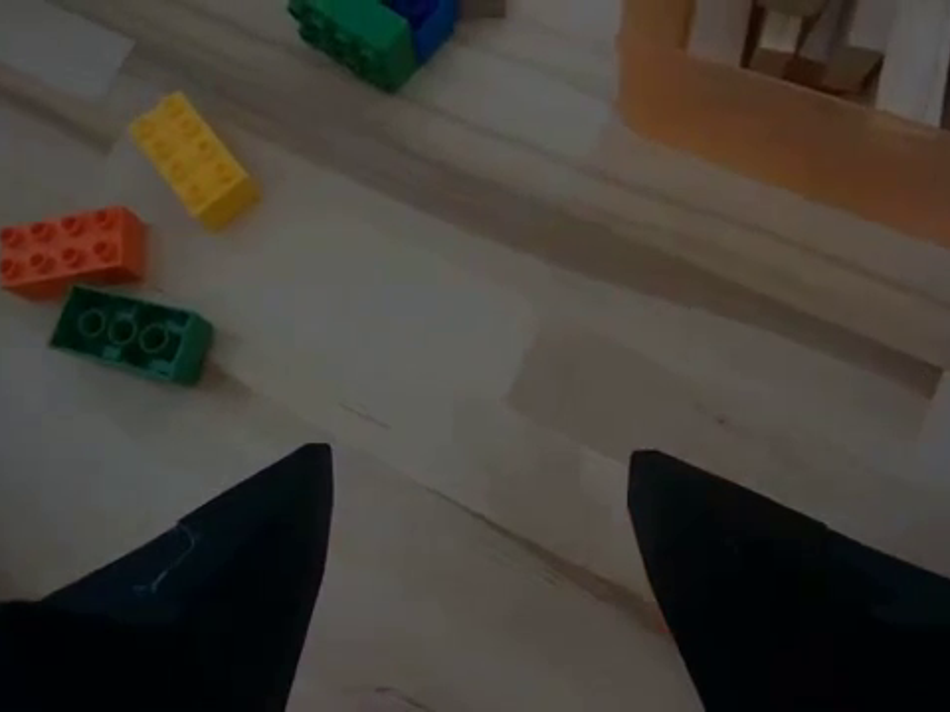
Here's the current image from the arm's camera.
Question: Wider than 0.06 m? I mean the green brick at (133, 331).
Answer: No

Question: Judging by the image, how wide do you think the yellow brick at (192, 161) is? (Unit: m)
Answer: To fit around the yellow brick at (192, 161), the fingers should spread 0.033 m.

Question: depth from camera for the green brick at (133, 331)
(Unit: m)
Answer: The green brick at (133, 331) sits 0.286 m from the camera.

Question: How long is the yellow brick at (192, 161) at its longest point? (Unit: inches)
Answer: The estimate for the length of the yellow brick at (192, 161) is 2.7 in.

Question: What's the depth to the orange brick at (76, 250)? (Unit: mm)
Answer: Measured from the camera, the orange brick at (76, 250) is 297 mm away.

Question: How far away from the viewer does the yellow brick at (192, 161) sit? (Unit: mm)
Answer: The yellow brick at (192, 161) is at a depth of 304 mm.

